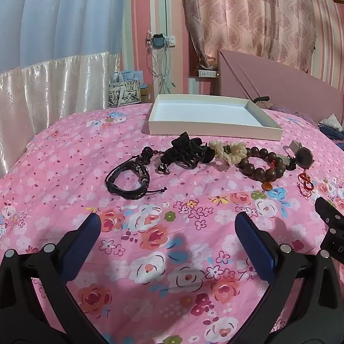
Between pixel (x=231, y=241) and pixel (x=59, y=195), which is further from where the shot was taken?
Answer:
pixel (x=59, y=195)
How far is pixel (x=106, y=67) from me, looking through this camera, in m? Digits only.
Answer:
0.674
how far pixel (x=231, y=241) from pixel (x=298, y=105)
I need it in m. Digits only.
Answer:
1.729
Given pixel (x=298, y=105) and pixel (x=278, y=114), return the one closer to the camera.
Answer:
pixel (x=278, y=114)
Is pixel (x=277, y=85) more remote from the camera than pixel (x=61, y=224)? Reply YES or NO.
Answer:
YES
